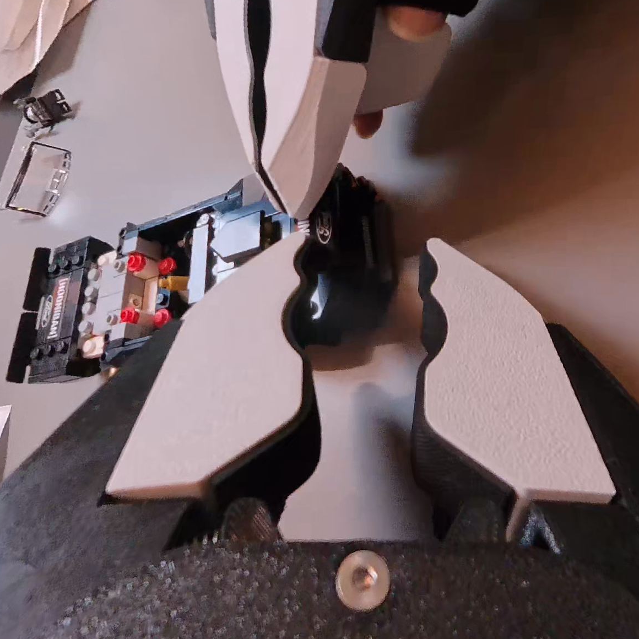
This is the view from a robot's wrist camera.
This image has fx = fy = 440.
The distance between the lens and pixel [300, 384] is 8.1 centimetres.
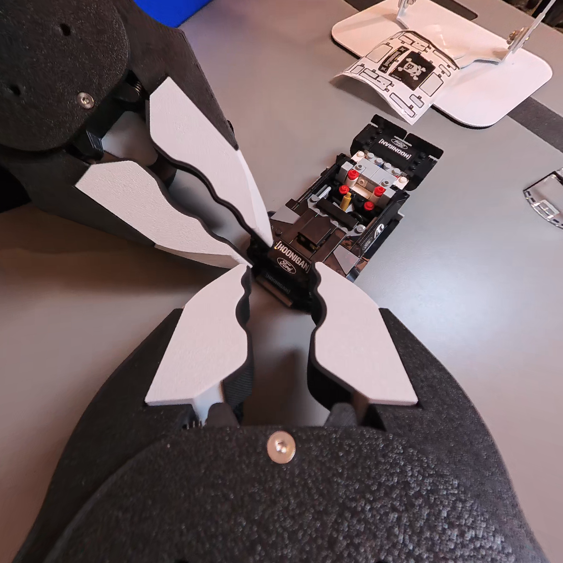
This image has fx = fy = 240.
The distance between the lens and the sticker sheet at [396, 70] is 24.7 centimetres.
